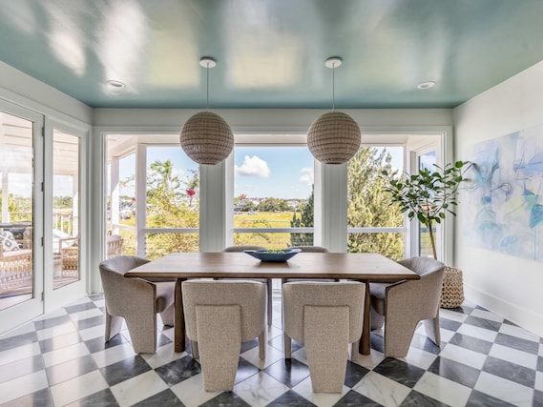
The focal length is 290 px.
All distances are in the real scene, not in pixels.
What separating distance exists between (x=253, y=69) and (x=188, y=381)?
266 centimetres

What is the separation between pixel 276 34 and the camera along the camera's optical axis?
2.20 metres

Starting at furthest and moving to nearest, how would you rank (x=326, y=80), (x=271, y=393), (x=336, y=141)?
(x=326, y=80) > (x=336, y=141) > (x=271, y=393)

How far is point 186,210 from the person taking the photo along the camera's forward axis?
443 centimetres

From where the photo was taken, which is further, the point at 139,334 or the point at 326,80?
the point at 326,80

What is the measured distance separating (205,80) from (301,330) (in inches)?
100

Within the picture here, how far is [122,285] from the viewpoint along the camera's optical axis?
2.33 meters

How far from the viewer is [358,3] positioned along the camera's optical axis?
1840 millimetres

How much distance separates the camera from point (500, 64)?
2.66m

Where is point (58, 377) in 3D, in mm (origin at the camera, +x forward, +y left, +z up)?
(2053, 1494, -1227)

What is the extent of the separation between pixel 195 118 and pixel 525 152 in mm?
3099

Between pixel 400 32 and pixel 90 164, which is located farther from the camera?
pixel 90 164

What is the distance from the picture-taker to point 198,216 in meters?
4.19

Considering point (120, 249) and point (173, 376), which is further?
point (120, 249)

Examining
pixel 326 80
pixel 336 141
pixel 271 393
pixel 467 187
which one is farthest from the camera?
pixel 467 187

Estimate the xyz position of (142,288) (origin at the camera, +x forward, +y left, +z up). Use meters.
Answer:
(2.32, 1.03, -0.68)

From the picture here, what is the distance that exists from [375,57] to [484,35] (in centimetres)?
79

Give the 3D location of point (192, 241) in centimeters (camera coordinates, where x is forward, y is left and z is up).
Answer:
(441, 120, -58)

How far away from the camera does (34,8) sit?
191 centimetres

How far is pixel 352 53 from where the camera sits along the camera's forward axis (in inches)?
97.3

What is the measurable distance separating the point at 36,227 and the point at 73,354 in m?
1.53

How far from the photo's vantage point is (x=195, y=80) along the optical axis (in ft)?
9.90

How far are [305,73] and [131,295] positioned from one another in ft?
8.33
